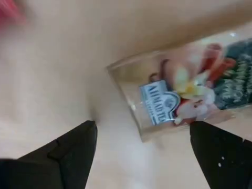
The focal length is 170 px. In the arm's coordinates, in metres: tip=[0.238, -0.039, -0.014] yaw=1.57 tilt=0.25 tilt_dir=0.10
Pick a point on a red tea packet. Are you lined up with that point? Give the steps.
Red tea packet: at (205, 86)
Where the gripper would land: (143, 123)
Offset right in the image ≈ 0.030 m
Offset up in the image ≈ 0.032 m
Image right, in the arm's axes = (cos(yaw), sin(yaw)) = (cos(1.57), sin(1.57)) = (0.001, 1.000)
Image up, in the arm's axes = (-sin(yaw), cos(yaw)) = (-1.000, 0.001)
Move = offset right * image right + offset up * image up = 0.030 * (0.001, 1.000) + 0.032 * (-1.000, 0.001) = (-0.032, 0.030) m
New position = tip + move = (0.238, -0.039) + (-0.032, 0.030) = (0.206, -0.009) m
Distance to move = sqrt((-0.032)^2 + 0.030^2) = 0.044 m
Lined up (within 0.02 m)? 0.044 >= 0.02, so no
